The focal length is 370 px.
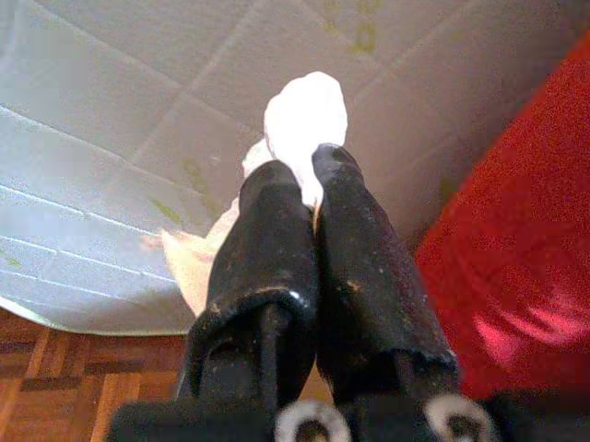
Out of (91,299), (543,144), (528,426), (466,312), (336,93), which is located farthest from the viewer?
(91,299)

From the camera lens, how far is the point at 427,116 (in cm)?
29.0

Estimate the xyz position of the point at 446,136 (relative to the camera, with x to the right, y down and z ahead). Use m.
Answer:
(0.127, -0.068, 0.309)

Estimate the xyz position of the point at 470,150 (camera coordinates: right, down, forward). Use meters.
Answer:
(0.154, -0.060, 0.325)

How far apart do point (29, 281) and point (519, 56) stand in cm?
64.9

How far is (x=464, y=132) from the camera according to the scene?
0.306 m

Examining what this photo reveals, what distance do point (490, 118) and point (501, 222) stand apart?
96mm

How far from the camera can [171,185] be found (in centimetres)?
35.7

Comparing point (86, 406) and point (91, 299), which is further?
point (86, 406)

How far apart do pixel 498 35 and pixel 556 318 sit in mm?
198

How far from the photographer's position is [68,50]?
234 millimetres

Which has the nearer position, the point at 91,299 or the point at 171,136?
the point at 171,136

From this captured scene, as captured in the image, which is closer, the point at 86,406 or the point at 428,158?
the point at 428,158

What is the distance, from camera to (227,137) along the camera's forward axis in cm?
30.5

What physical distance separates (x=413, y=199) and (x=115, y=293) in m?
0.473

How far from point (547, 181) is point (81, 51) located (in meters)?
0.292

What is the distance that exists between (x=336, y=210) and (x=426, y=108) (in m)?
0.251

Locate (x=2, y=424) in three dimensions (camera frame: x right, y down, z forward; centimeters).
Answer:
(-57.4, 40.5, 72.7)

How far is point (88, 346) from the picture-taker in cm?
79.4

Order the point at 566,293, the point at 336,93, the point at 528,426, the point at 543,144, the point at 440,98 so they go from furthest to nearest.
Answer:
the point at 440,98
the point at 566,293
the point at 543,144
the point at 336,93
the point at 528,426

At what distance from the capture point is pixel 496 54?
246 mm

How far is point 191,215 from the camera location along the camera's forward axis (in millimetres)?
400

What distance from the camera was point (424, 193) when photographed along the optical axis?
1.237ft
